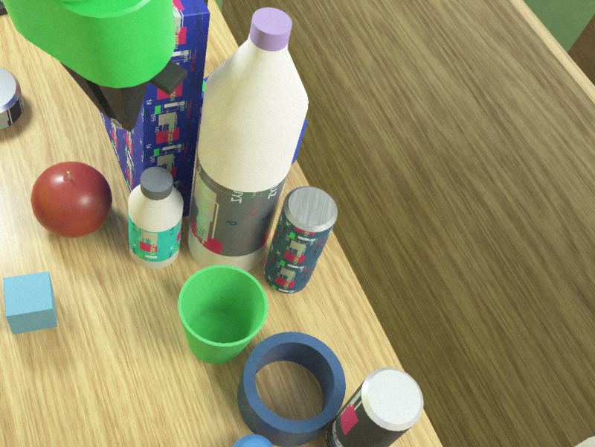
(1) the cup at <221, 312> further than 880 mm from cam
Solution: No.
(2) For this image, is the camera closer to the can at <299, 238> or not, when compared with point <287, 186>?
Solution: Yes.
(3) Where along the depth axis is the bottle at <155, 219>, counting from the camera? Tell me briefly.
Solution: Around 624 mm.
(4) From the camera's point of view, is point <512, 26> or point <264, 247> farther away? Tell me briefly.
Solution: That would be point <512, 26>.
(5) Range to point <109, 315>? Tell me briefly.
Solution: That's 659 mm.
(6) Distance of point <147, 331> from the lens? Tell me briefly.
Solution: Around 657 mm.
